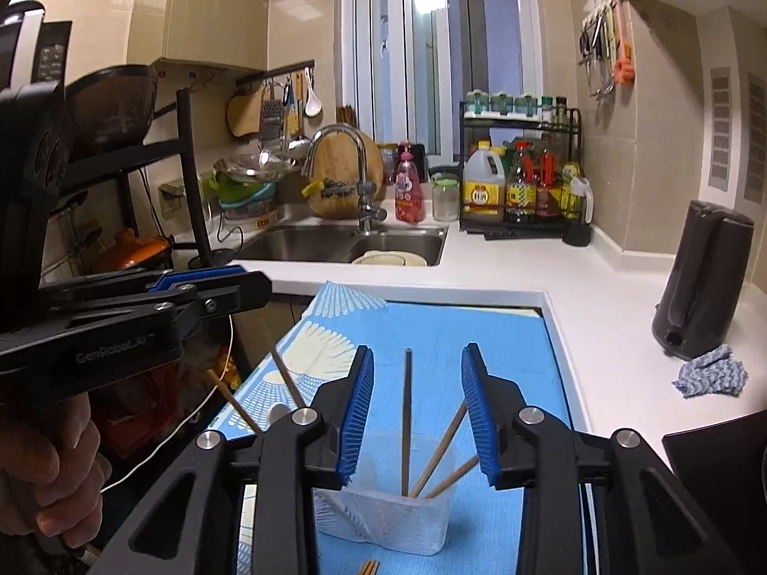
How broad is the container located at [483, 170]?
13.0 centimetres
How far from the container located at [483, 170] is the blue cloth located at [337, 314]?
63.1 centimetres
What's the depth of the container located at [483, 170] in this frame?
96.3 centimetres
